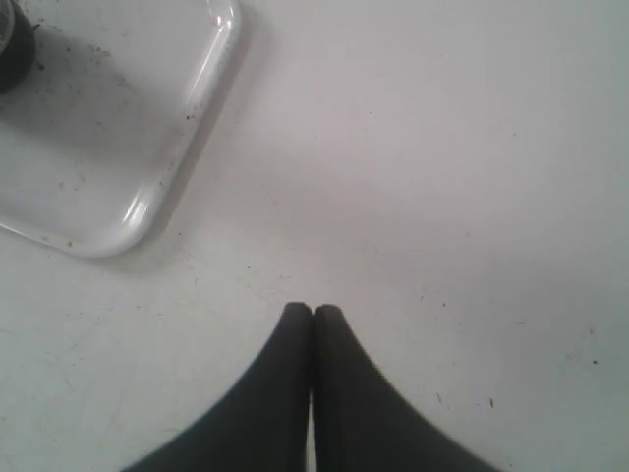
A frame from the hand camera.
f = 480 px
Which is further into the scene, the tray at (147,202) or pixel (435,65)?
Pixel (435,65) is further away.

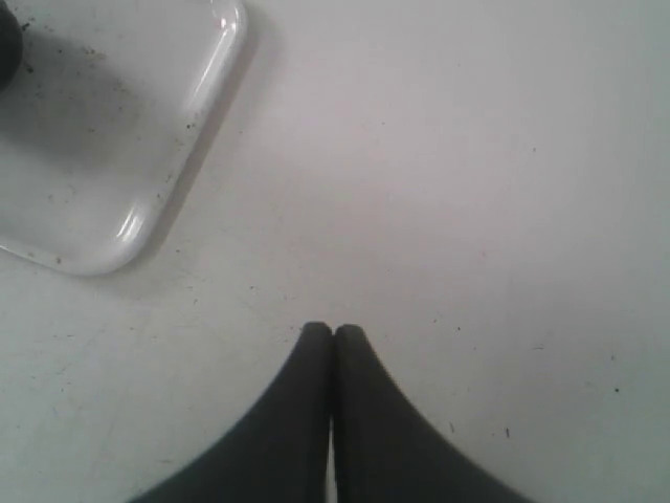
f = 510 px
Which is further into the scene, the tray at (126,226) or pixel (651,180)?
Pixel (651,180) is further away.

